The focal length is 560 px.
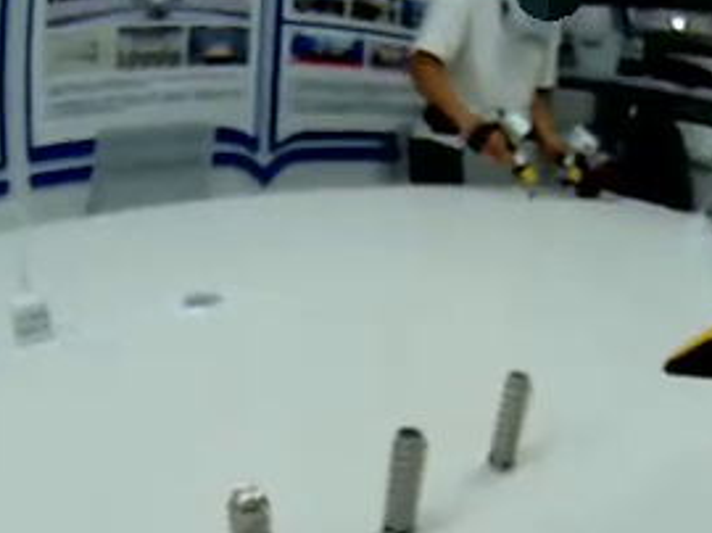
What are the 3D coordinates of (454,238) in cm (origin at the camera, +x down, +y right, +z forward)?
(-4.6, 15.4, 87.0)

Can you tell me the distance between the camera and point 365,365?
0.423 meters

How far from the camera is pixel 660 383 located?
1.358 feet

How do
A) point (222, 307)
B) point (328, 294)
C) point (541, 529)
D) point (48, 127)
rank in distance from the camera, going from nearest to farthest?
point (541, 529) < point (222, 307) < point (328, 294) < point (48, 127)

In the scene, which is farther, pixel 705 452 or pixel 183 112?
pixel 183 112

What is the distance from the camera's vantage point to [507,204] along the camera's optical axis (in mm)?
1278

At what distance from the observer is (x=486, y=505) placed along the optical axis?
0.268 meters

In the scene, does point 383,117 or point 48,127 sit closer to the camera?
point 48,127

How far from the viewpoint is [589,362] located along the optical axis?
44.5 cm

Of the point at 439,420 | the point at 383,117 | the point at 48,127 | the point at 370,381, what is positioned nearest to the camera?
the point at 439,420

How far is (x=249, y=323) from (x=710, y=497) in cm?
39.4

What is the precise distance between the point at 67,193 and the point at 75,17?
0.697 metres

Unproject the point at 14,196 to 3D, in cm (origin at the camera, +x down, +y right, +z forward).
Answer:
(-32.8, -129.3, 185.3)

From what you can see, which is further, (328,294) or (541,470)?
(328,294)

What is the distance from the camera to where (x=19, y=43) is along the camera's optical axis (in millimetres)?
1697

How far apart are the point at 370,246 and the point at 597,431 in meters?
0.486

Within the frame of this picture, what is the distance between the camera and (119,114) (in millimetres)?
2011

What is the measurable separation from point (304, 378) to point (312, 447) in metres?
0.087

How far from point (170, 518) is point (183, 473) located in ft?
0.123

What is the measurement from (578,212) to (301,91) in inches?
60.13

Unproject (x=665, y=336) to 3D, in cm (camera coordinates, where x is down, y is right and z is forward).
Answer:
(6.1, 32.5, 52.2)

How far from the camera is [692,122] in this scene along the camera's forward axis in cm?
332.8

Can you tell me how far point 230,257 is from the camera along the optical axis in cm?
70.2
